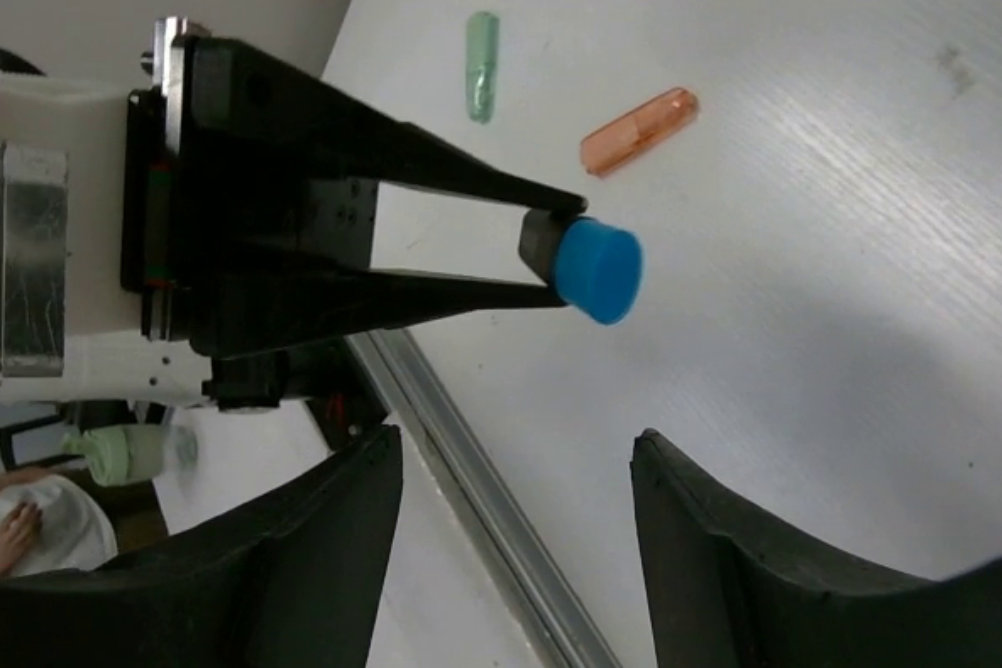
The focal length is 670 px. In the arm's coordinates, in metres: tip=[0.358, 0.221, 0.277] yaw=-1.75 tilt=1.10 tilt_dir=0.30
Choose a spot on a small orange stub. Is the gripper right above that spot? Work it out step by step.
Small orange stub: at (611, 147)
Where the gripper would land: (874, 409)
Gap right in the image: about -0.153 m
Gap up in the image: about 0.168 m
Image right, in the arm's axes = (cos(yaw), sin(yaw)) = (cos(-1.75), sin(-1.75)) = (-0.178, -0.984)
Image up, in the arm's axes = (-sin(yaw), cos(yaw)) = (0.984, -0.178)
Move = gap right * image right + gap up * image up = -0.153 * (-0.178, -0.984) + 0.168 * (0.984, -0.178) = (0.193, 0.121) m
Goal = tip + move = (0.358, 0.221) + (0.193, 0.121) = (0.551, 0.342) m
Distance to move = sqrt(0.193^2 + 0.121^2) = 0.228 m
Lined up (within 0.02 m)? 0.228 >= 0.02, so no
